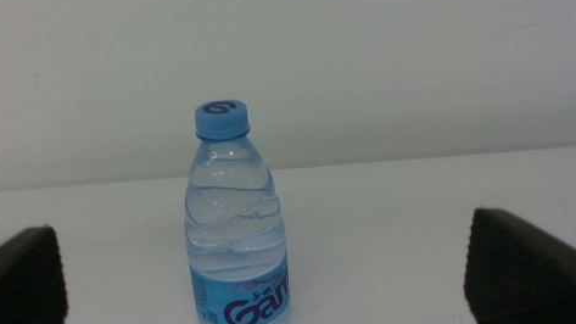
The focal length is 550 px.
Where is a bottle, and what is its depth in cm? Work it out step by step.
Location: (236, 245)
Edges: (185, 226), (282, 218)
Size in the image = √((282 − 185)² + (226 − 218)²) = 97 px
Real size ≈ 6.0 cm
Distance from the camera = focal length × real size ÷ size in the image = 550 × 6.0 ÷ 97 = 34.0 cm
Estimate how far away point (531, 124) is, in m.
0.643
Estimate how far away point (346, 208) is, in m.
0.516
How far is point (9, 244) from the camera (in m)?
0.107
